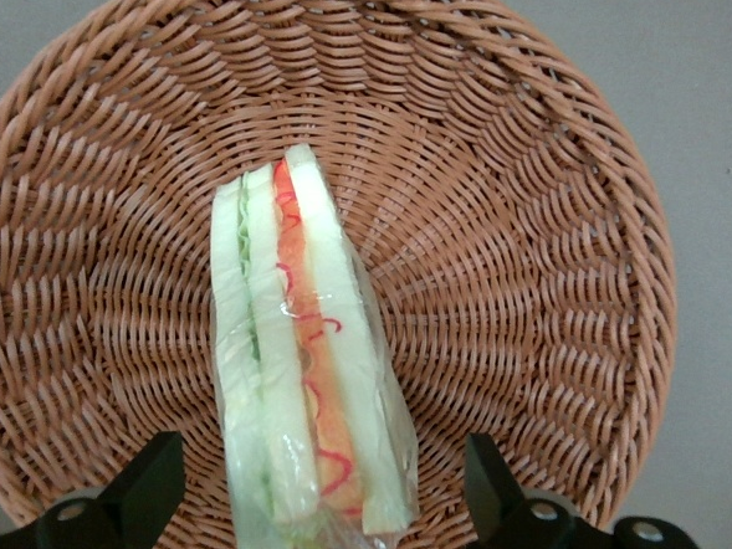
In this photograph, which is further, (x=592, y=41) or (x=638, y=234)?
(x=592, y=41)

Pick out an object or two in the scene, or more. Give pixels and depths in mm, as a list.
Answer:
- basket (548, 231): 218 mm
- sandwich (305, 379): 137 mm

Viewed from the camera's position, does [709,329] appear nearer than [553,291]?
No

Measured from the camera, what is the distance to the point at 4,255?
0.195 metres

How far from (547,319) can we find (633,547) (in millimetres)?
147

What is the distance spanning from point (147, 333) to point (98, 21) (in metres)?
0.134

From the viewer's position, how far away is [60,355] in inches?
8.73

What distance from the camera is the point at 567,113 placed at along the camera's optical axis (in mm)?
178

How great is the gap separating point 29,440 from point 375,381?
0.171 m

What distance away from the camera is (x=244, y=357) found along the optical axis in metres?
0.145

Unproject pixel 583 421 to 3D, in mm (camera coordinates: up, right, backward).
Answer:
(-65, 96, -210)

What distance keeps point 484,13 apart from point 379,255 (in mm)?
106

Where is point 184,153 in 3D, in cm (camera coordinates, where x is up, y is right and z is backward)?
(5.5, -8.3, -22.0)

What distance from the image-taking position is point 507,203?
0.738 ft

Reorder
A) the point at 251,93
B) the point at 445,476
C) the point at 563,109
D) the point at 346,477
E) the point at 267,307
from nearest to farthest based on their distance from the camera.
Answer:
the point at 346,477 → the point at 267,307 → the point at 563,109 → the point at 251,93 → the point at 445,476

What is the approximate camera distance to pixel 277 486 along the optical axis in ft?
0.415

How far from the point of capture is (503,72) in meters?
0.182

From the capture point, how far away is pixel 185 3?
172 mm
